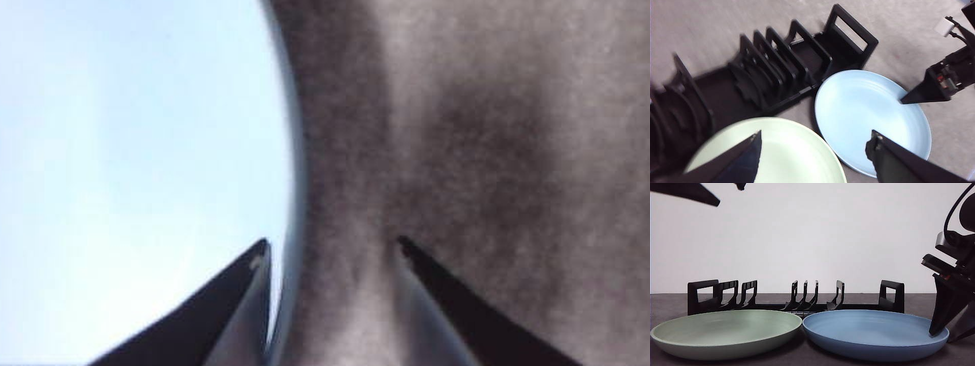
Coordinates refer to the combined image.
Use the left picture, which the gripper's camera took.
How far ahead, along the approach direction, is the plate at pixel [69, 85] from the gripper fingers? 5.5 centimetres.
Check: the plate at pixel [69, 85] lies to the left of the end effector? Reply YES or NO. YES.
